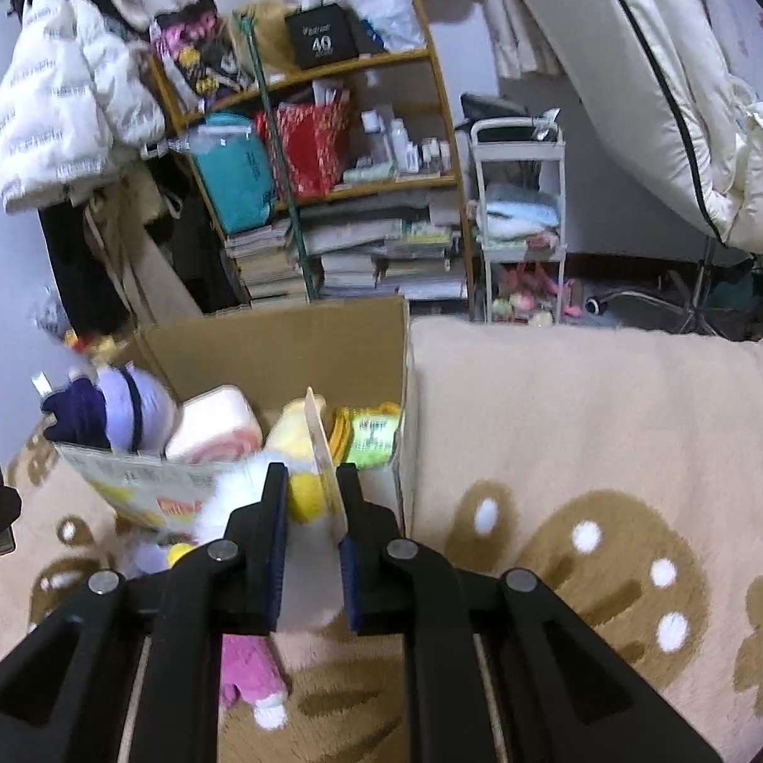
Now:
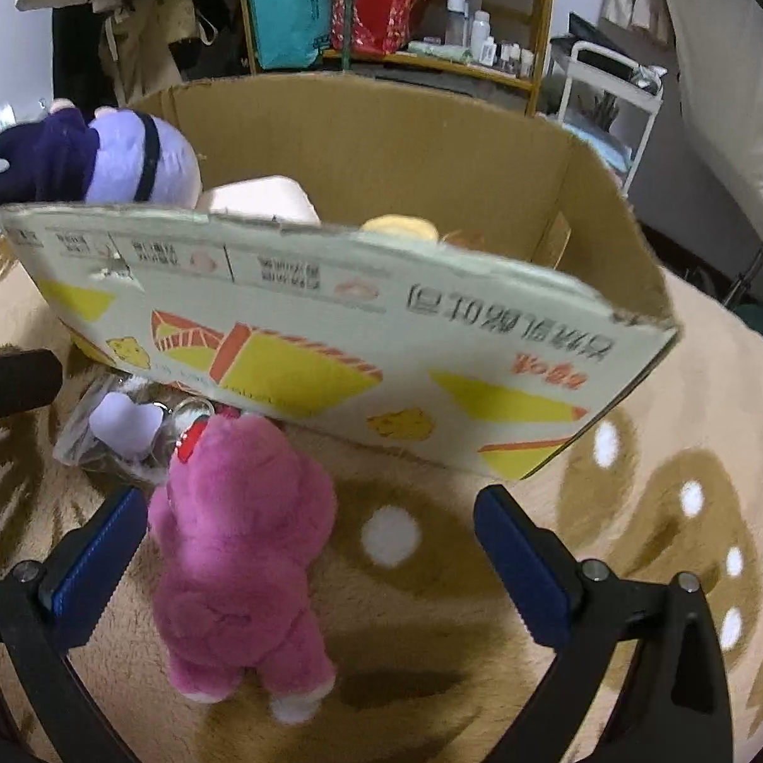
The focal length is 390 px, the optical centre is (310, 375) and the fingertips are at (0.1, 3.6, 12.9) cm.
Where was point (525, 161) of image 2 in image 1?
[375, 334]
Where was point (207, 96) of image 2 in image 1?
[166, 337]
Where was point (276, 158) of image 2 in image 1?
[222, 370]
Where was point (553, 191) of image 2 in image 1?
[400, 344]
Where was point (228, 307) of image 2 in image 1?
[188, 494]
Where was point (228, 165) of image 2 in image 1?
[193, 377]
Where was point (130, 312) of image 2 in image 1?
[145, 498]
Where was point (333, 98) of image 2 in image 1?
[243, 325]
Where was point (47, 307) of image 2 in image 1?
[96, 493]
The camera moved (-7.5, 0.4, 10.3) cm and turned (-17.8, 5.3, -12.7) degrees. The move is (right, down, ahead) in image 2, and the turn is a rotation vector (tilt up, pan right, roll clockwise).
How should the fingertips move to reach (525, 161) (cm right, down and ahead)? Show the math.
Match in image 1: (375, 334)
Lens distortion: too large to triangulate
Depth by eye ≈ 15.9 cm
Right of the camera ≈ 11.3 cm
Down from the camera ≈ -11.3 cm
From the fingertips = (right, down, depth) − fingertips = (11.3, -11.3, 15.9) − (0.1, 3.6, 12.9) = (11.2, -14.9, 3.0) cm
Would the fingertips close on that exact spot? no
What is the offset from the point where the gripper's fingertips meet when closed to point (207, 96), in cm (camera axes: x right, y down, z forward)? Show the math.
Match in image 1: (166, 337)
Lens distortion: too large to triangulate
Depth by eye ≈ 18.2 cm
Right of the camera ≈ -6.2 cm
Down from the camera ≈ -16.6 cm
From the fingertips = (right, down, depth) − fingertips = (-6.2, -16.6, 18.2) − (0.1, 3.6, 12.9) = (-6.3, -20.2, 5.3) cm
Would the fingertips close on that exact spot? no
